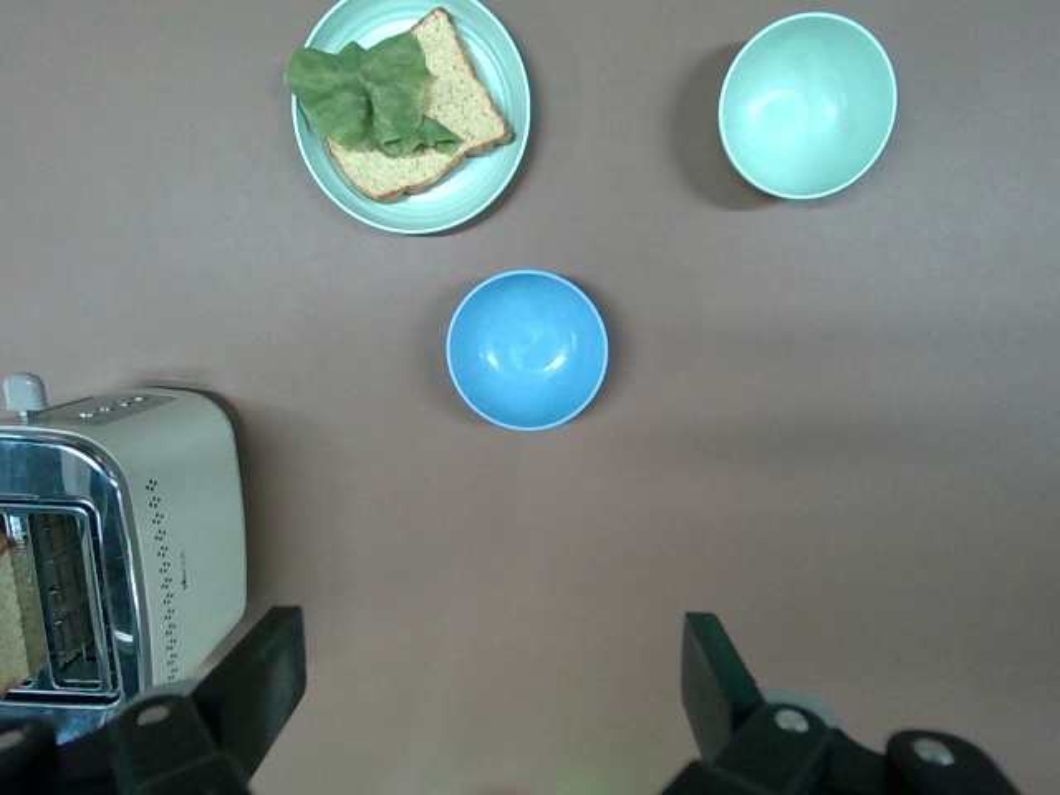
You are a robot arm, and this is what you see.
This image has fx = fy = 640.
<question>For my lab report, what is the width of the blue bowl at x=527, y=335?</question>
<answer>13.5 centimetres</answer>
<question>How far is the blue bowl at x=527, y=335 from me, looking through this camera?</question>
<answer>58.0 centimetres</answer>
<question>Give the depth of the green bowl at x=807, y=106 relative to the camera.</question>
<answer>53.1 centimetres</answer>
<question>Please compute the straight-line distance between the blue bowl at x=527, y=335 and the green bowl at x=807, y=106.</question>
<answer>30.3 centimetres</answer>
